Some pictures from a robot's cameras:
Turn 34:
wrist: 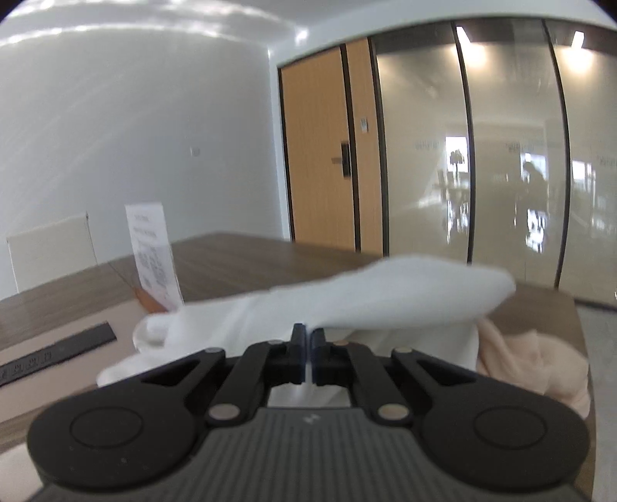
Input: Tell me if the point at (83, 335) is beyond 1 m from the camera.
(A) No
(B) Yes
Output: A
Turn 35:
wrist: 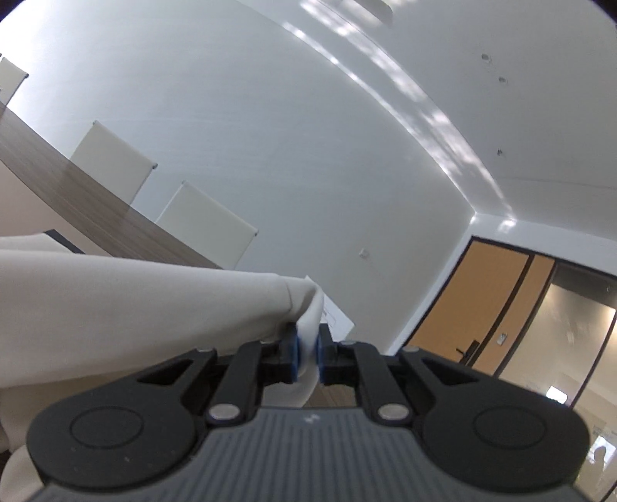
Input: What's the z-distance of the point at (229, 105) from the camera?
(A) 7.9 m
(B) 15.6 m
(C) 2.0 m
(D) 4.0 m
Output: C
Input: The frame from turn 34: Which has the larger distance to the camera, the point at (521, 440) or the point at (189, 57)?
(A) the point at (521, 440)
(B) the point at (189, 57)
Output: B
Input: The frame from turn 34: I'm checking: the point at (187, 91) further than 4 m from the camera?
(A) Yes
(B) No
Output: B
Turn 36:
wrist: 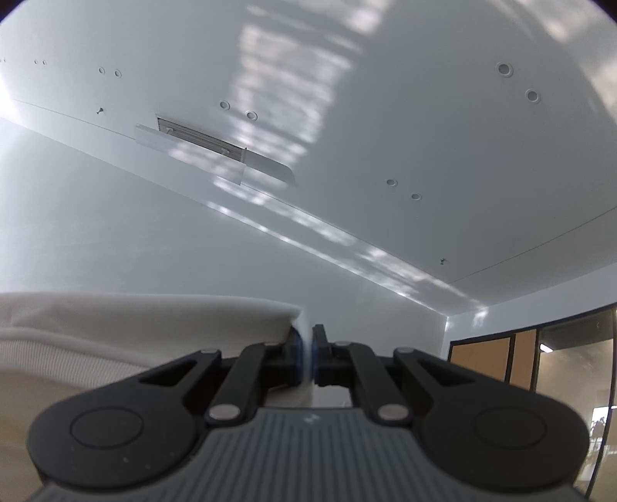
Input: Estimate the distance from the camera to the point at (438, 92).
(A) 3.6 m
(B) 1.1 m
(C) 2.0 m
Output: B
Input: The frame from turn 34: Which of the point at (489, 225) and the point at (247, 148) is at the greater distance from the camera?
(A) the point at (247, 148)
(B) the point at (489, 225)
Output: A
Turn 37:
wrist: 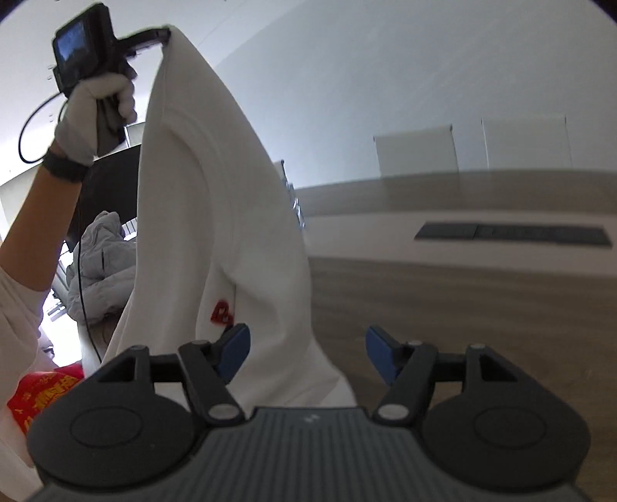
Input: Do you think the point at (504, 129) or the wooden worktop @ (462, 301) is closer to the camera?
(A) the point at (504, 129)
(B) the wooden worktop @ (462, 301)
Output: B
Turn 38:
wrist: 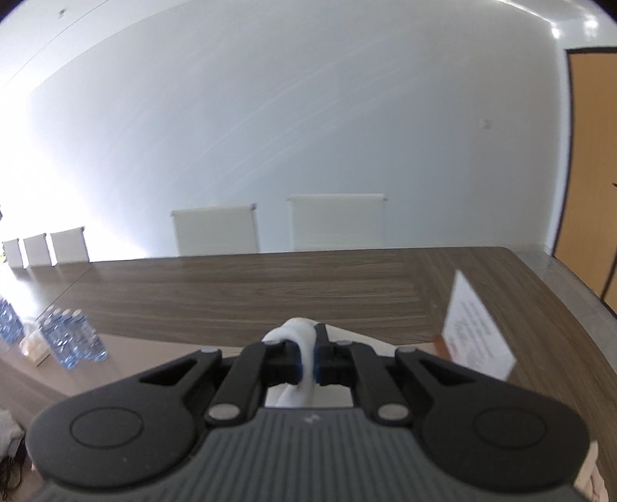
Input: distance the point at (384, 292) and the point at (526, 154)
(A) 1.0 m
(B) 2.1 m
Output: B
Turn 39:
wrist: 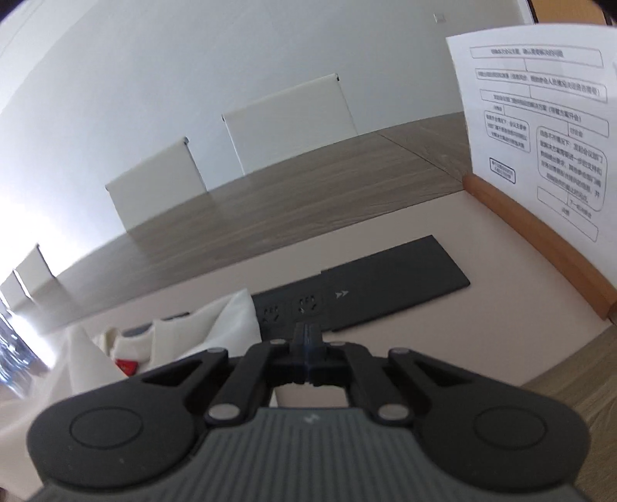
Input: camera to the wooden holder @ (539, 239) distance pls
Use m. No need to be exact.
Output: 0.2 m
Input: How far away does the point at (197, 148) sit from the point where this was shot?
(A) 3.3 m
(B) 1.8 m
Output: B
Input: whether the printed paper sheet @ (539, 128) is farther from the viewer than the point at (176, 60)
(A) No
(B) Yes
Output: A
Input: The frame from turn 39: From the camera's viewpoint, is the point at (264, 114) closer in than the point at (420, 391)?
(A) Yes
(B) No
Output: B
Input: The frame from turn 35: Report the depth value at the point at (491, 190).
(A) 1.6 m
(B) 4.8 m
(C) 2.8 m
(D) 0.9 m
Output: C
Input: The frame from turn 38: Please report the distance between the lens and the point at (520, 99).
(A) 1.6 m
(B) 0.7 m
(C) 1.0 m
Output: A
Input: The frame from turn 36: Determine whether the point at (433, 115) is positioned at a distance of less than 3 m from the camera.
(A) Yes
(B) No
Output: A
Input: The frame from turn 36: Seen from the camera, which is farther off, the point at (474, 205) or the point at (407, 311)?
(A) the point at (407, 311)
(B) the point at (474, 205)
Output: A
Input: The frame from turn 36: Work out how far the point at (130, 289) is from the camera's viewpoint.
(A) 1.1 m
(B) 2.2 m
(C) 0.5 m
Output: B
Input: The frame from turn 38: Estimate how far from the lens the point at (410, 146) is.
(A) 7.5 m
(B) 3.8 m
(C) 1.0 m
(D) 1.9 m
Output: D
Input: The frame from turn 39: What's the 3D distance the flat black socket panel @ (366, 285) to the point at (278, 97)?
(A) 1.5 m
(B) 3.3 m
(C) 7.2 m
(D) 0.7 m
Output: D
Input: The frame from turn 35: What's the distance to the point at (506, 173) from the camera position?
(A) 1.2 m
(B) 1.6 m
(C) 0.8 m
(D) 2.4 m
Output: D
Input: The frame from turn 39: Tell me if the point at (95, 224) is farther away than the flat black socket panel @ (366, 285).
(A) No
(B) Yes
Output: B
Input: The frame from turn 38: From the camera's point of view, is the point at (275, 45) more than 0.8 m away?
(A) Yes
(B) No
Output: A
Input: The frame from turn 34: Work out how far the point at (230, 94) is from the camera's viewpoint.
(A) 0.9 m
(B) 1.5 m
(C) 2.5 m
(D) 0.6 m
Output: C
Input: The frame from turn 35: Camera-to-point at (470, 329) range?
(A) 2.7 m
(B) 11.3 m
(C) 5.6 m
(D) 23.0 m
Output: A
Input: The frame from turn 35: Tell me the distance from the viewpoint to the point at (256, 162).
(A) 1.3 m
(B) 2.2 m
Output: B
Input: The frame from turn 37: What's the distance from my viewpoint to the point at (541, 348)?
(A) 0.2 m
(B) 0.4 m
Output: A
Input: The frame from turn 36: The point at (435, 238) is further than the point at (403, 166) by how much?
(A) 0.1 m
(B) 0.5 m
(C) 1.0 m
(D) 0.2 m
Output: B
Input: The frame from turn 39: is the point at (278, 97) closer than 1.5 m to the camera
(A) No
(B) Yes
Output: B
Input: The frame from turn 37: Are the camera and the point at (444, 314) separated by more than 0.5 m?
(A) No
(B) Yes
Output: A
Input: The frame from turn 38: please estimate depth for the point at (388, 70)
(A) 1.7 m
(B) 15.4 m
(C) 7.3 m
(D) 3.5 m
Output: A
